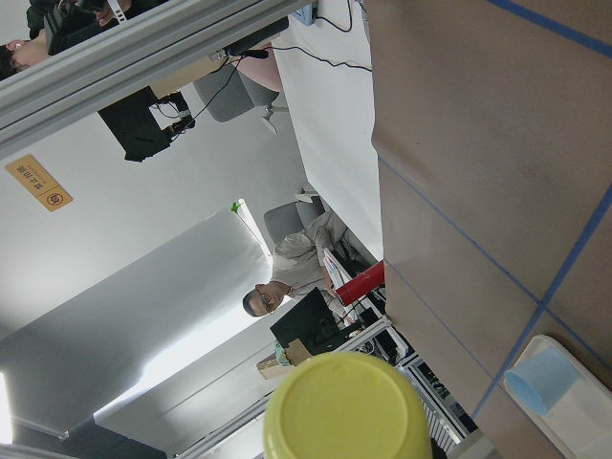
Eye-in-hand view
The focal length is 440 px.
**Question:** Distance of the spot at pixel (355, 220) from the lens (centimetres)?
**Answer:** roughly 161.0cm

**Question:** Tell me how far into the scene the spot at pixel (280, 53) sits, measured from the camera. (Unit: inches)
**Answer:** roughly 52.9in

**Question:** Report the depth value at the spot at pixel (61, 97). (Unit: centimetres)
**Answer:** roughly 45.7cm

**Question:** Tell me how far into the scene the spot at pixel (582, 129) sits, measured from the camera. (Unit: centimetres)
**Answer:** roughly 42.6cm

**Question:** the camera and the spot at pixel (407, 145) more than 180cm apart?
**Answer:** no

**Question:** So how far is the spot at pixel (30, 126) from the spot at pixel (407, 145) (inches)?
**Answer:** roughly 21.4in

